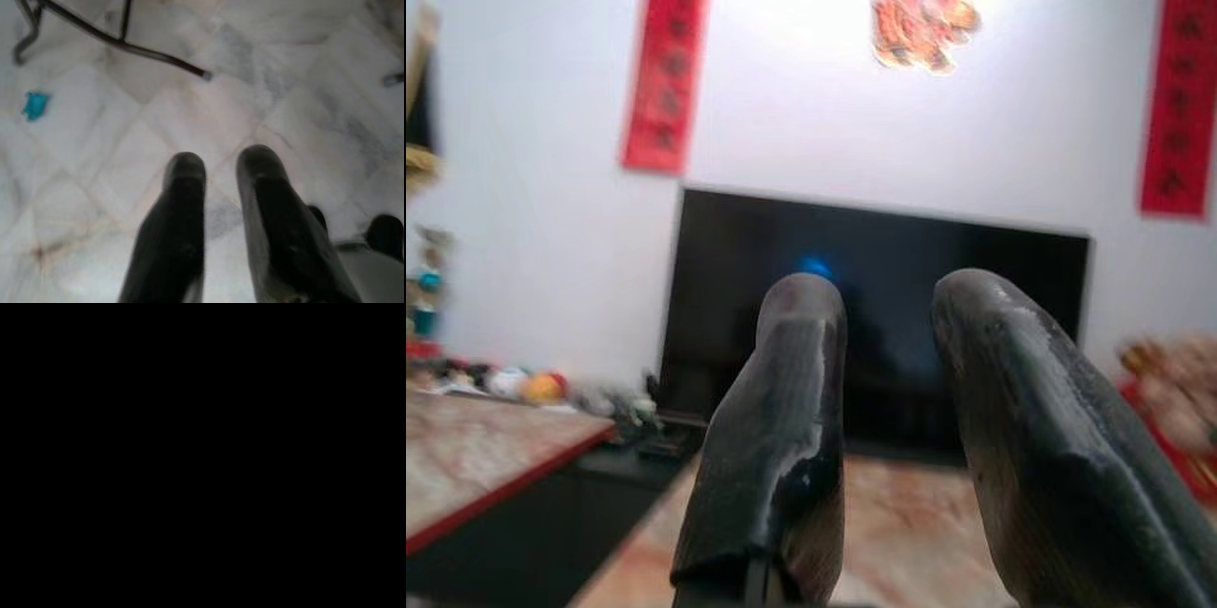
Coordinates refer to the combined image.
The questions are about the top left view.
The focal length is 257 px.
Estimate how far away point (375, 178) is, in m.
0.577
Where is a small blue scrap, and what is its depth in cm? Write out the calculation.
Position in the image: (35, 105)
Endpoints: (30, 121), (39, 92)
Size in pixels = √((39 − 30)² + (121 − 92)²) = 30 px
True size ≈ 9.5 cm
Distance = focal length × true size / size in pixels = 257 × 9.5 / 30 = 81.4 cm
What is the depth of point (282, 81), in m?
0.635
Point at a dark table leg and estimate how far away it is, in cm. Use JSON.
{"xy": [126, 47], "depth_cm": 58.7}
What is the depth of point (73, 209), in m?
0.698
